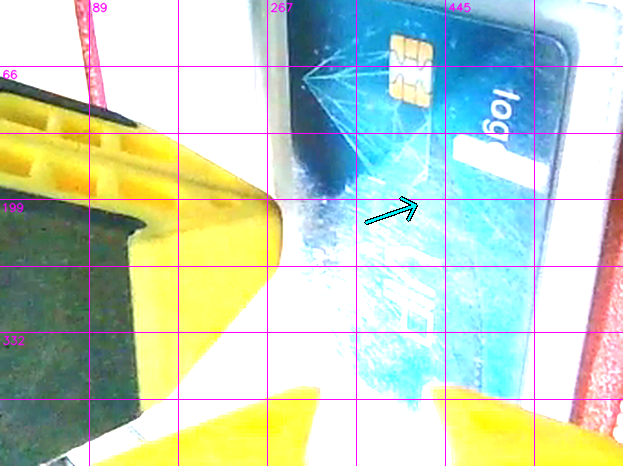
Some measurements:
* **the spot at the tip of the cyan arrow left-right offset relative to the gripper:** Right: 8 mm
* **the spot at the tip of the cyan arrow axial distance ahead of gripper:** 41 mm
